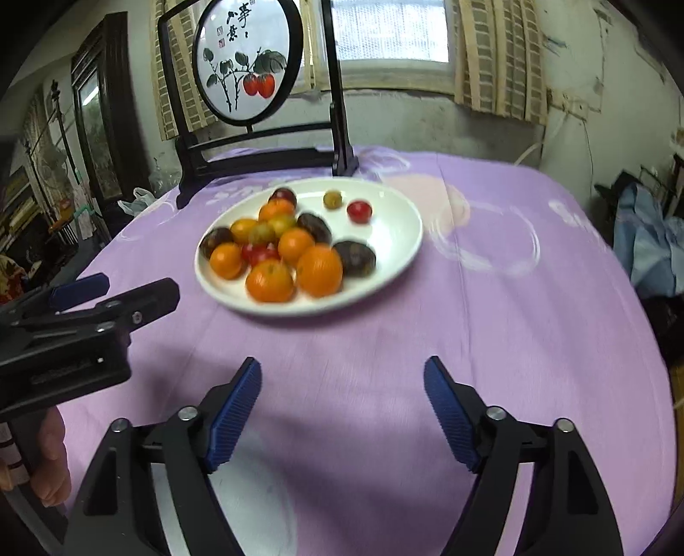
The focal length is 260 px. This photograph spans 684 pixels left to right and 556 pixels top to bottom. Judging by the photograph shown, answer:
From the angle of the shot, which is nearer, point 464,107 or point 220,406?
point 220,406

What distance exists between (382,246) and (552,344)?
0.20m

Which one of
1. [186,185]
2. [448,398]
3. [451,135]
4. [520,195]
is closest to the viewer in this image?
[448,398]

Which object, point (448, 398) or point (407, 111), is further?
point (407, 111)

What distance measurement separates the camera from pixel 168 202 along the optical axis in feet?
1.54

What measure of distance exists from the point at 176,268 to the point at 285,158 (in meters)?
0.27

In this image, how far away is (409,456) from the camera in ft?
0.47

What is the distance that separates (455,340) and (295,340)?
133 millimetres

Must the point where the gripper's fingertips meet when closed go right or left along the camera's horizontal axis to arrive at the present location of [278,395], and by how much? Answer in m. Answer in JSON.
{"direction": "left", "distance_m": 0.049}

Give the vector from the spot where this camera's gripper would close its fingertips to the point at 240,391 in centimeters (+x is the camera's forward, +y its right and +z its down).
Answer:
(-4.0, -4.0, 0.1)

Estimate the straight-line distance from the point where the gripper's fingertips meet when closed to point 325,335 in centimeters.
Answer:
9.0

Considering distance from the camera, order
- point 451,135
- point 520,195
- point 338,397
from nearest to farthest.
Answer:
point 338,397 → point 520,195 → point 451,135

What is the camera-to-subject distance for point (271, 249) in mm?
258

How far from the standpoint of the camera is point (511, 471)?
47mm

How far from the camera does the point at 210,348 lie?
21.5 cm

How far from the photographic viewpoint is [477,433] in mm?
66

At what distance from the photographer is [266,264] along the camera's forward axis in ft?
0.73

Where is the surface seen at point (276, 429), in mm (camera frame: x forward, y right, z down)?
(164, -47, 97)

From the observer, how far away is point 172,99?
1.129ft

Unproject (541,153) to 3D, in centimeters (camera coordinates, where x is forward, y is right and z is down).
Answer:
(70.4, 77.1, -54.2)

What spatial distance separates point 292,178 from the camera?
44.7 cm

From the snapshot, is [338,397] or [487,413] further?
[338,397]

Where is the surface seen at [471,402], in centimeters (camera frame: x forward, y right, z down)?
(7.9, 4.5, 3.9)

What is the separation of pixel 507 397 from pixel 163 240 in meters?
0.50

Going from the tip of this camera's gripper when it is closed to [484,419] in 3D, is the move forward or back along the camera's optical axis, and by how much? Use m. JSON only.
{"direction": "back", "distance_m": 0.060}

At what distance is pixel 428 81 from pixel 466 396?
104.0cm

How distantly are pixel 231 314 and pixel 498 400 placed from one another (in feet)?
0.81
